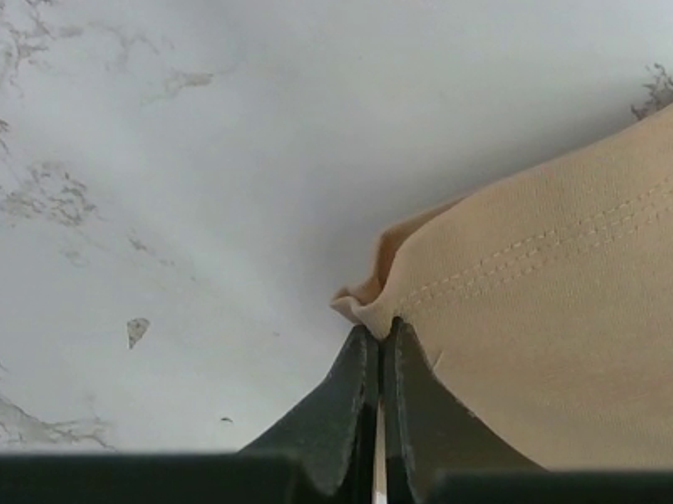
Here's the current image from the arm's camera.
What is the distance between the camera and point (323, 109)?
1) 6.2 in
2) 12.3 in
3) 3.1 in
1)
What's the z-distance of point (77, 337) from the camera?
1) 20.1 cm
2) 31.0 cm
1)
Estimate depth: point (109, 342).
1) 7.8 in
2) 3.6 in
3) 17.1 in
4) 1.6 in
1)
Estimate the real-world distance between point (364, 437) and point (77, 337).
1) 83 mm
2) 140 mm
2)
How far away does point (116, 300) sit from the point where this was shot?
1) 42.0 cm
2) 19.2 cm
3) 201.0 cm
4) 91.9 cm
2)
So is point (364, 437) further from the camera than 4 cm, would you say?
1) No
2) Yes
2)
